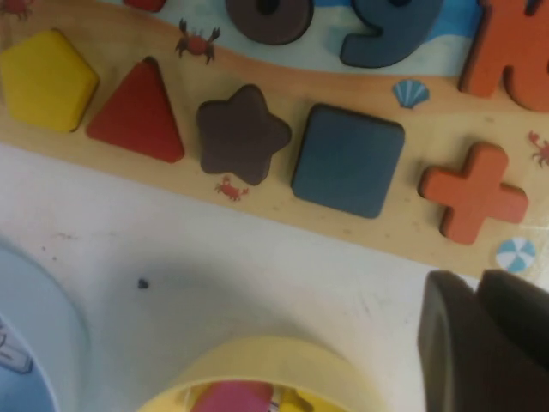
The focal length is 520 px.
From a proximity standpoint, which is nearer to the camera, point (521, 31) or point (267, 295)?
point (521, 31)

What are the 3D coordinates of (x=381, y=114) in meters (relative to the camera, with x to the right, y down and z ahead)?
(0.040, -0.034, 0.182)

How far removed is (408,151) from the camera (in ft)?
0.610

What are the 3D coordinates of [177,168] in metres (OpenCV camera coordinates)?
(-0.035, -0.017, 0.205)

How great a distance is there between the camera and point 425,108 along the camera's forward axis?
0.179 meters

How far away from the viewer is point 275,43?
0.175 m

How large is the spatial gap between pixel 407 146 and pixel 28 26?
0.482ft

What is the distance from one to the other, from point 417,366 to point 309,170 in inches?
3.75

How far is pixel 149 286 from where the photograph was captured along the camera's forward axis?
0.748 feet

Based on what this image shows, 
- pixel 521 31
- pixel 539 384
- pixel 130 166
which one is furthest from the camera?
pixel 130 166

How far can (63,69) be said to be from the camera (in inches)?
7.61

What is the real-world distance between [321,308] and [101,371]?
11.1cm

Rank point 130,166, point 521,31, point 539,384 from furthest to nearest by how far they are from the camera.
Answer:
point 130,166 → point 521,31 → point 539,384

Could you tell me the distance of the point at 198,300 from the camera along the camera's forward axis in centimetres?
22.6

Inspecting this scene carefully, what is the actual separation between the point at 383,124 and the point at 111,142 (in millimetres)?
103

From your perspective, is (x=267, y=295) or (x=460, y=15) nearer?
(x=460, y=15)

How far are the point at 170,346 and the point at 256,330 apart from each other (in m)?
0.042

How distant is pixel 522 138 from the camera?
179 mm

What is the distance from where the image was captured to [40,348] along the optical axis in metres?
0.205

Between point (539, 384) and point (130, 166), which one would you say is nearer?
point (539, 384)

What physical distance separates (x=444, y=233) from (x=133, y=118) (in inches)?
4.84

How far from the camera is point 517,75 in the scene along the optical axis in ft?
0.552

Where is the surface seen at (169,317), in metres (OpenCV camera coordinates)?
(-0.044, 0.047, 0.231)
